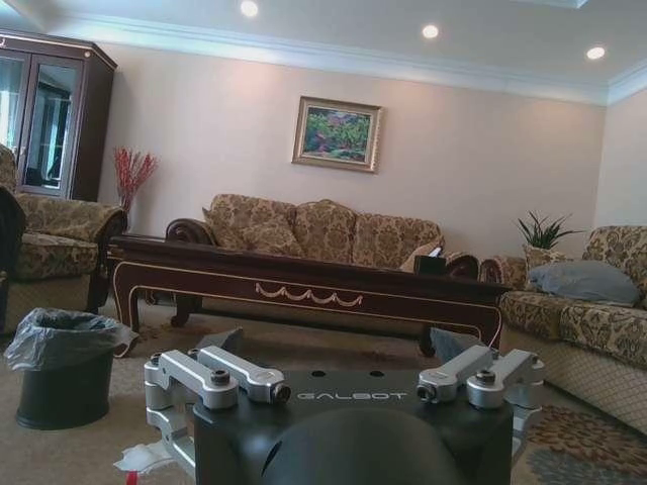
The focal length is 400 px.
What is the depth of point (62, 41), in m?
3.29
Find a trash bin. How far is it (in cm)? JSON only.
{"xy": [62, 349], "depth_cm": 103.8}
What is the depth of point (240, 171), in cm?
377.9
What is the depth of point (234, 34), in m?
3.75
